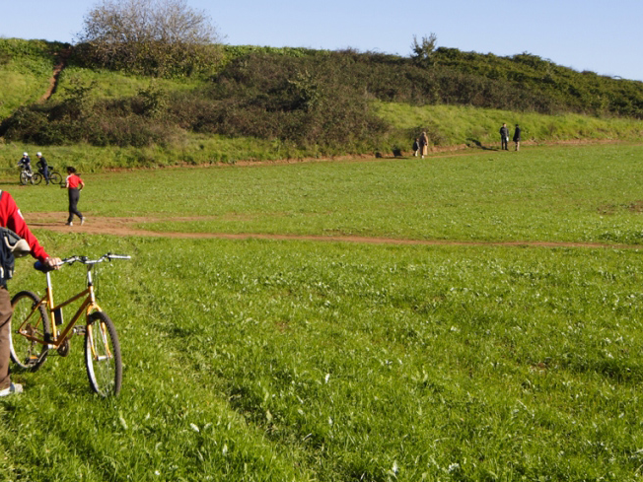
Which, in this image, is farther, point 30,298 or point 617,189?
point 617,189

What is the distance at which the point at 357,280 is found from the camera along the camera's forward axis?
1243cm

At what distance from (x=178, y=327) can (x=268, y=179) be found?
27.3m

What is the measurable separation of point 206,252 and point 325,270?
339cm

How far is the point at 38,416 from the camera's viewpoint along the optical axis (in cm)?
544

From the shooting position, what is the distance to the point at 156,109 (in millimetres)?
46936

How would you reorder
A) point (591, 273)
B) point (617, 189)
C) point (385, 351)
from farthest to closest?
point (617, 189) → point (591, 273) → point (385, 351)

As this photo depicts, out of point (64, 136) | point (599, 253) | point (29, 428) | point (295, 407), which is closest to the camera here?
point (29, 428)

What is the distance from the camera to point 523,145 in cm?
5184

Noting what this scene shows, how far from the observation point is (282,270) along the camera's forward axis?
13.2 metres

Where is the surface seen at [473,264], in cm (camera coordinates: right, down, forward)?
(316, 50, 1460)

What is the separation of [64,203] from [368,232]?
519 inches

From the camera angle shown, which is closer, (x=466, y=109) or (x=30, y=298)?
(x=30, y=298)

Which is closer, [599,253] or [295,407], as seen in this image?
[295,407]

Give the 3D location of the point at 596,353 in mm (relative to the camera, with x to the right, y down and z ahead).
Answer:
(3294, 1361, 8601)

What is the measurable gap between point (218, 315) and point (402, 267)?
5.46m

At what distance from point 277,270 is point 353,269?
5.07 ft

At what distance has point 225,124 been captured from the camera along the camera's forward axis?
47521 millimetres

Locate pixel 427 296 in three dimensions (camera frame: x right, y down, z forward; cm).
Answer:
(172, 91, 1133)

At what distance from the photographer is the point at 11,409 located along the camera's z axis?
561 centimetres

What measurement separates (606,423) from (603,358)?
206 cm

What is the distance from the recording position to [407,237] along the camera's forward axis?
19343 millimetres

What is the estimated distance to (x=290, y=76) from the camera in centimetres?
5762
